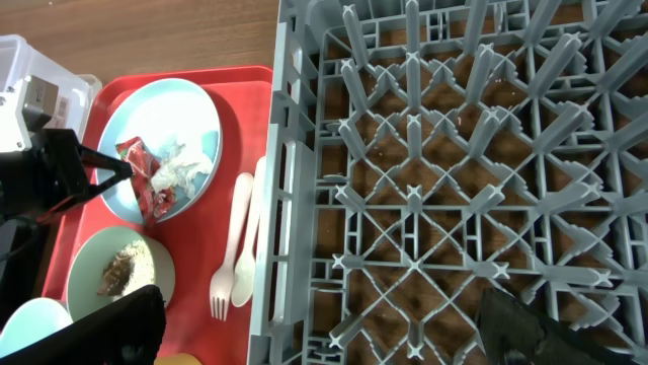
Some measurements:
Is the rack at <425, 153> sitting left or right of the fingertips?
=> right
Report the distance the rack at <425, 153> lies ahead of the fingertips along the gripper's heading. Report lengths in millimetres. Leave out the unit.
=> 225
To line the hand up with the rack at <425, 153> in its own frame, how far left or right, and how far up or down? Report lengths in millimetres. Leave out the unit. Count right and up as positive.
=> [99, -35]
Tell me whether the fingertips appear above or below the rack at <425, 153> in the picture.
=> below
